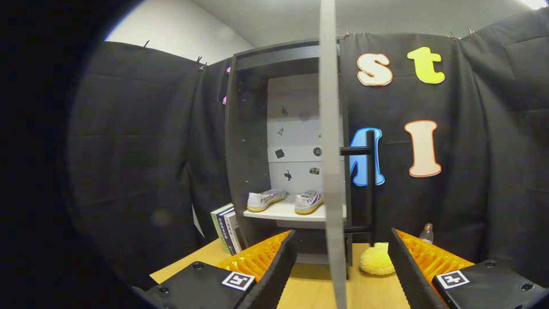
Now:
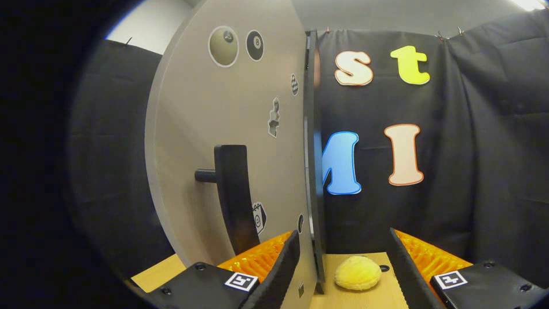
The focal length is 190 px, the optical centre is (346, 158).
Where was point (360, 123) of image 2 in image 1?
[382, 120]
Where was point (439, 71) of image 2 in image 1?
[453, 70]
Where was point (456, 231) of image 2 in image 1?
[471, 221]
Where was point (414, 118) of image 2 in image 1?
[432, 115]
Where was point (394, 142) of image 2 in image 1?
[414, 137]
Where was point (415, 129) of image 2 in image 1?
[433, 125]
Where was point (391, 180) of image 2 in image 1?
[411, 172]
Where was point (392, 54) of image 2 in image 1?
[409, 55]
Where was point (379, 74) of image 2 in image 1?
[398, 74]
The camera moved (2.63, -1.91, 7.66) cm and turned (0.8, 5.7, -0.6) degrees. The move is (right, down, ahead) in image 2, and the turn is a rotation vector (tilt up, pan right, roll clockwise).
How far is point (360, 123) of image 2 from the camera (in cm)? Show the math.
Match in image 1: (382, 120)
Lens distortion: too large to triangulate
Estimated depth ≈ 82.2 cm
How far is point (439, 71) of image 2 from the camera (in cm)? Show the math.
Match in image 1: (453, 70)
Lens distortion: too large to triangulate
Estimated depth ≈ 78.9 cm
